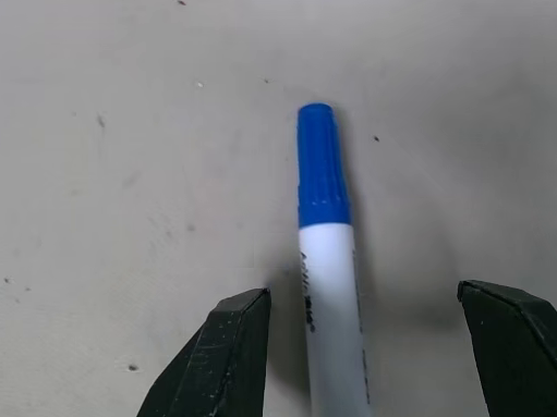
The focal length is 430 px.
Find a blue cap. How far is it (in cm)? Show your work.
Pixel: (325, 204)
Endpoints: (299, 165), (340, 164)
Size in pixels = sqrt((340 - 299)^2 + (165 - 164)^2) = 41 px
Real size ≈ 1.1 cm
Depth = focal length * real size / size in pixels = 430 * 1.1 / 41 = 11.5 cm
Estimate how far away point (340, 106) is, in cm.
12.6
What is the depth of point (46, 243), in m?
0.118
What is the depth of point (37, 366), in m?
0.113
